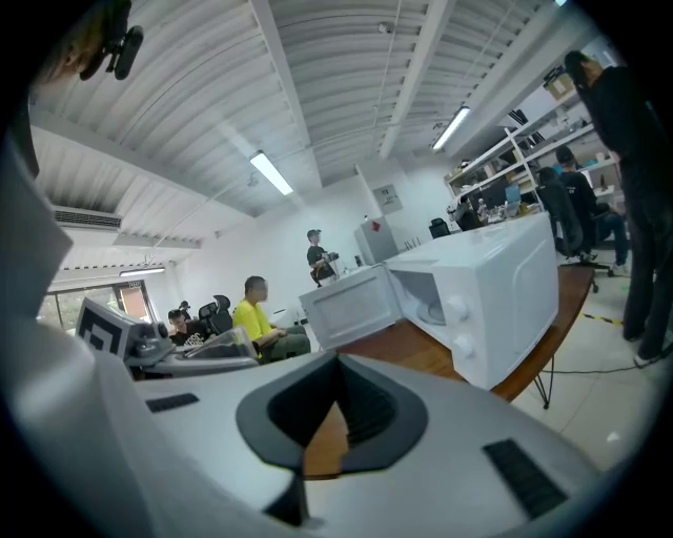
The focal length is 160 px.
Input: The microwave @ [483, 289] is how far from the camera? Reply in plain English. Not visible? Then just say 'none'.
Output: It's 0.16 meters away.
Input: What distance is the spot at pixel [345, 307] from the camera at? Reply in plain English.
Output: Roughly 0.59 meters.
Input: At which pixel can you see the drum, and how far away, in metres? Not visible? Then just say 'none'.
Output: none
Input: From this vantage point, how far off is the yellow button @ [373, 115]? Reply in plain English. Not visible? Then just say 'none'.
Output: none
